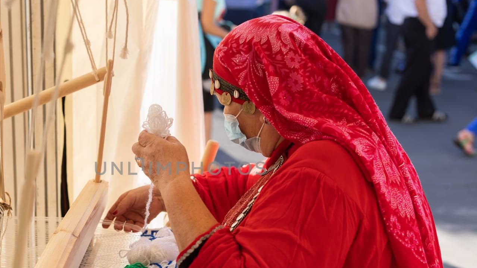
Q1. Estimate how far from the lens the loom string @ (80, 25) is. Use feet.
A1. 5.4 feet

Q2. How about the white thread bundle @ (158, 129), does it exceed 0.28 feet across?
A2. no

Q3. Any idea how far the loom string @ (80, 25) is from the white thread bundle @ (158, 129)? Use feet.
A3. 0.8 feet

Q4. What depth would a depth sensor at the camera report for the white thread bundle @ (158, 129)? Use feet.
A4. 5.5 feet

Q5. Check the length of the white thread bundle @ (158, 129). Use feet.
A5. 0.8 feet

